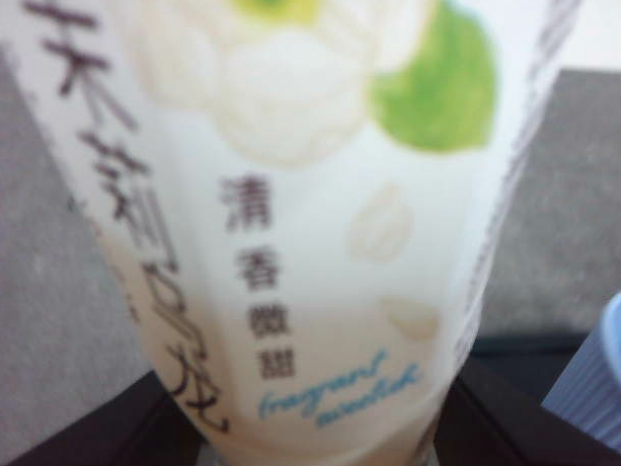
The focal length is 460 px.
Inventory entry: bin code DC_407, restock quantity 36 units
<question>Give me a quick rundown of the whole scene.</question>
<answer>A pale drink container with Chinese lettering and a floral print fills the middle of the frame, seen very close up. Behind it is a plain grey surface, with dark shapes along the bottom. Part of a light blue object shows at the right edge.</answer>
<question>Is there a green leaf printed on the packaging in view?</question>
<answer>Yes, there's a green leaf near the top of the printed design.</answer>
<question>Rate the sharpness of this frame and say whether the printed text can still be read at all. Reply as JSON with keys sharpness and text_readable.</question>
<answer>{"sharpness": "soft", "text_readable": true}</answer>
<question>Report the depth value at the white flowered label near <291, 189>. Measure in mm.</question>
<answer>~47 millimeters</answer>
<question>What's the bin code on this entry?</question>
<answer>DC_407</answer>
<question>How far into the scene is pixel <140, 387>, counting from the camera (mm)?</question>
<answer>~91 millimeters</answer>
